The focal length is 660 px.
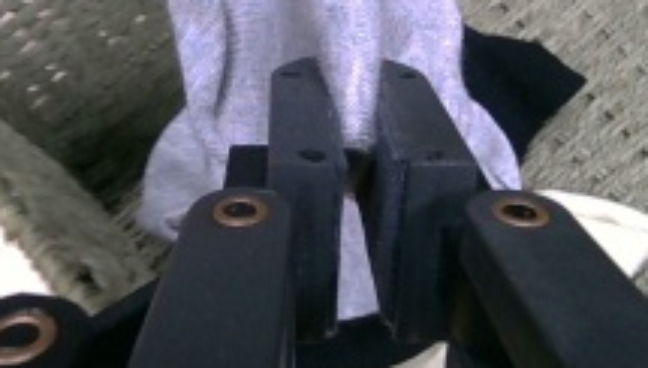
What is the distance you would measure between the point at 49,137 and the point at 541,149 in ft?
0.639

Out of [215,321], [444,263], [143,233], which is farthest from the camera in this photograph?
[143,233]

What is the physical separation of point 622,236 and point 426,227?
19.0 centimetres

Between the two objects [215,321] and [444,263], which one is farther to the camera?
[444,263]

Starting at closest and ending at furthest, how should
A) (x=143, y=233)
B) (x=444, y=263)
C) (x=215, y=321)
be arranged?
1. (x=215, y=321)
2. (x=444, y=263)
3. (x=143, y=233)

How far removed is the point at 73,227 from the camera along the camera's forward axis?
0.589ft

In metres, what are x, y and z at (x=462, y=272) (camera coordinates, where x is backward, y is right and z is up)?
(-0.084, 0.017, -0.011)

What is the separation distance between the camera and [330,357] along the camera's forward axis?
0.215 meters

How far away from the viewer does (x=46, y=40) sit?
21.0 centimetres

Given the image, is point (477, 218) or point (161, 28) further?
point (161, 28)

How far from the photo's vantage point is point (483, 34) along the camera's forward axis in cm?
25.7

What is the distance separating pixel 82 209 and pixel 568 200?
177 mm

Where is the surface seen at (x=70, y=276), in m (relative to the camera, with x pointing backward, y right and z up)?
(-0.147, -0.057, -0.020)

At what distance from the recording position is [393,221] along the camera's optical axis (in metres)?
0.088

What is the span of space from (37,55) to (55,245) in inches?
3.68

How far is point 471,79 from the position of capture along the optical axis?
0.255m

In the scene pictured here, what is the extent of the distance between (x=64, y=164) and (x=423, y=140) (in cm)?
19.2

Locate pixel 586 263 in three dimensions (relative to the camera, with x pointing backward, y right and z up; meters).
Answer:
(-0.069, 0.027, -0.008)

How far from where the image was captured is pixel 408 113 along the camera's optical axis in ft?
0.315

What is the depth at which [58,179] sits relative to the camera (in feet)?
0.682

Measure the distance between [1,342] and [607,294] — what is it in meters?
0.058

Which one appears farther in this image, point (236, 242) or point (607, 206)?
point (607, 206)

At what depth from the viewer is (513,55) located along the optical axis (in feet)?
0.829
